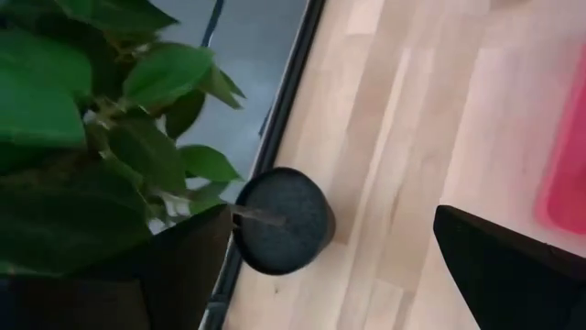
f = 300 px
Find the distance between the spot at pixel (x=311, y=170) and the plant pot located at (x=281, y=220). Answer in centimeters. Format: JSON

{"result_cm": 11.6}

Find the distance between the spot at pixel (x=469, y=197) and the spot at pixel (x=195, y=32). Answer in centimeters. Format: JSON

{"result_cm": 196.5}

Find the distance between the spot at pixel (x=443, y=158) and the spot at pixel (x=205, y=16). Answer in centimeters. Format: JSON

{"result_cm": 192.6}

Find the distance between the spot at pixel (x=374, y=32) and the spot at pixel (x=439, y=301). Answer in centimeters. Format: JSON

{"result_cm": 37.5}

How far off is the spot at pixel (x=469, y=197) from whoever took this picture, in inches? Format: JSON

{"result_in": 13.5}

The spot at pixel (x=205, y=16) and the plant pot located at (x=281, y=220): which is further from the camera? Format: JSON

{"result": "spot at pixel (x=205, y=16)"}

